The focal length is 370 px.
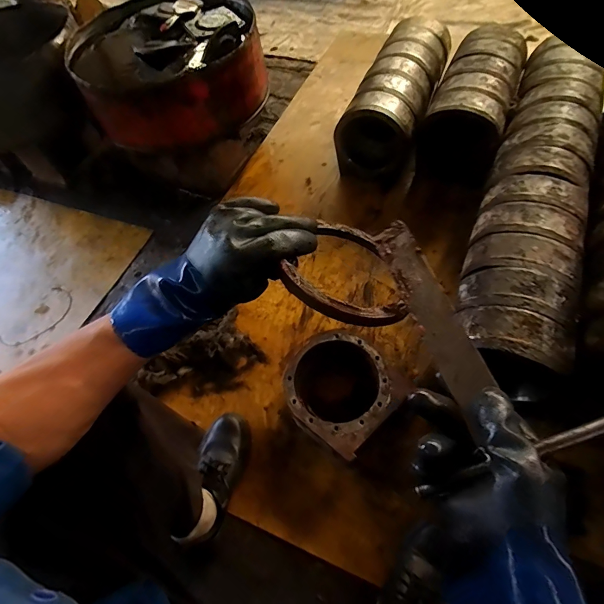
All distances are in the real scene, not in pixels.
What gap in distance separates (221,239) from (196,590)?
707 mm

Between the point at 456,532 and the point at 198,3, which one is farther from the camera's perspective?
the point at 198,3

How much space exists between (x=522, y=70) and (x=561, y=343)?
91.0cm

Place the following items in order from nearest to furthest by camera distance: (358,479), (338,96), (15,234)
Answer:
(358,479) → (15,234) → (338,96)

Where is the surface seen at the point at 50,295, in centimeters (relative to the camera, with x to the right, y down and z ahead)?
(-71.9, -1.9, 106.1)

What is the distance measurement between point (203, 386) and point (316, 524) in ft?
1.254

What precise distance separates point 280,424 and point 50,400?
0.556 m

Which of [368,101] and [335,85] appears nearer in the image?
[368,101]

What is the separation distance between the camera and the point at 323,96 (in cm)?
140.9

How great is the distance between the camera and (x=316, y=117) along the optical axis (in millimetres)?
1362

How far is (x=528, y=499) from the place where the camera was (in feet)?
0.757

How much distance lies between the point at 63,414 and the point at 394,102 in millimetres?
1028

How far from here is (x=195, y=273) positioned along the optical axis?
14.46 inches

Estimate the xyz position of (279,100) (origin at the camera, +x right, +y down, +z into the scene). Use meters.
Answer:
(-0.089, -0.777, 1.434)

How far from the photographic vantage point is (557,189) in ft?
2.539

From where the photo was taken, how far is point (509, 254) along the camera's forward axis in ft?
2.382

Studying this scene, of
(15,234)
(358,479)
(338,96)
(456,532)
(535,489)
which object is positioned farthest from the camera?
(338,96)

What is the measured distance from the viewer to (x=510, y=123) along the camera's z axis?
97.5cm

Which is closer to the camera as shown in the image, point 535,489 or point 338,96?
point 535,489

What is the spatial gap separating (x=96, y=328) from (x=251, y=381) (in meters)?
0.555

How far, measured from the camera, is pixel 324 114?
1.371 m

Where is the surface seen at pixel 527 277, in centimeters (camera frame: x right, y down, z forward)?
(41.9, -4.6, 68.9)

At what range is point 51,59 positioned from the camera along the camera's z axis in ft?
3.429
